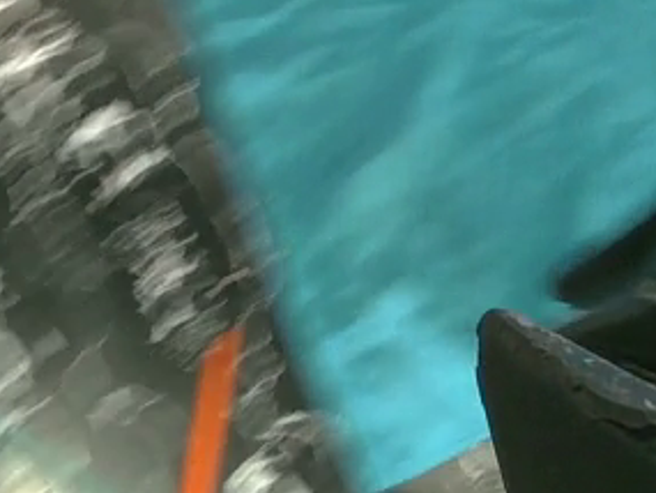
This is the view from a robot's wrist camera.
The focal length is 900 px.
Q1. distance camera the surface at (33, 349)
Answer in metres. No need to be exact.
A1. About 0.41 m from the camera.

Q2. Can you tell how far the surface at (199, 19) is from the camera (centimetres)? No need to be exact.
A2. Approximately 50 cm.

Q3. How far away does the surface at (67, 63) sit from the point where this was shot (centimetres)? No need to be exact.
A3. That's 45 cm.

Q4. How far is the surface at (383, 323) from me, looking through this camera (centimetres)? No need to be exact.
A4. Maybe 51 cm.

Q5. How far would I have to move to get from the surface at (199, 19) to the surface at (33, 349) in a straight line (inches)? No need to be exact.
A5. Looks like 8 in.

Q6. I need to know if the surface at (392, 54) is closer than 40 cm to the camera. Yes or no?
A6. no

